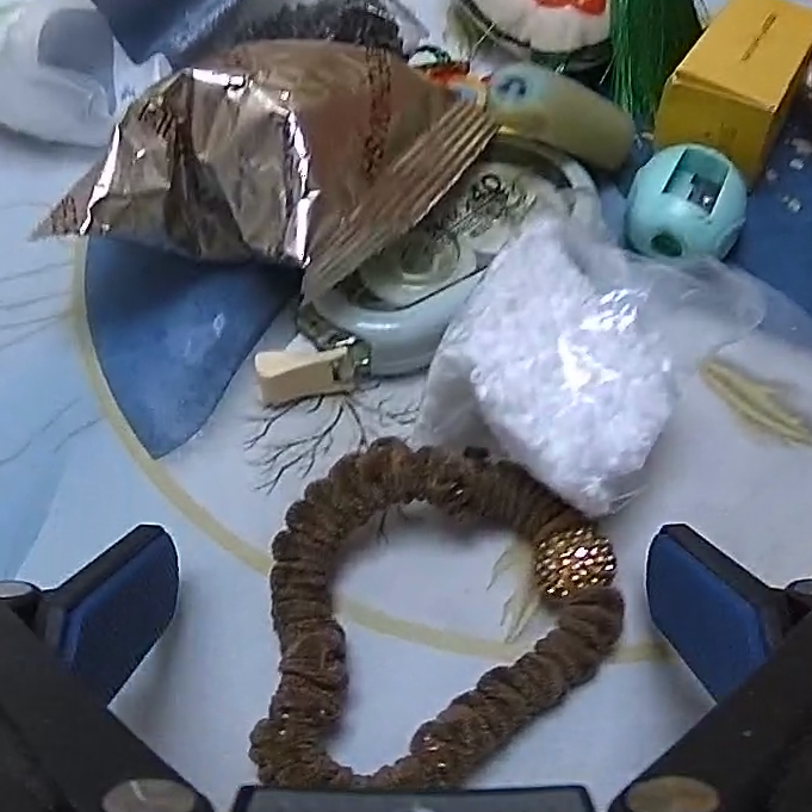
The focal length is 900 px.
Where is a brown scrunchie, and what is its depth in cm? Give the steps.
Pixel: (385, 476)
Edges: (272, 606), (615, 643)
Apparent size = √((615 - 272)² + (643 - 606)²) = 345 px
Actual size ≈ 6.3 cm
Depth = focal length · actual size / apparent size = 900 · 6.3 / 345 = 16.4 cm
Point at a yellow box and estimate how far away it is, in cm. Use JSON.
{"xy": [730, 93], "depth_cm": 22.8}
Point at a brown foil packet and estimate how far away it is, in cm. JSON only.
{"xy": [305, 157], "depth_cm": 17.6}
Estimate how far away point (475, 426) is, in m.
0.169
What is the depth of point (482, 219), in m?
0.215
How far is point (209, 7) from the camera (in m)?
0.276
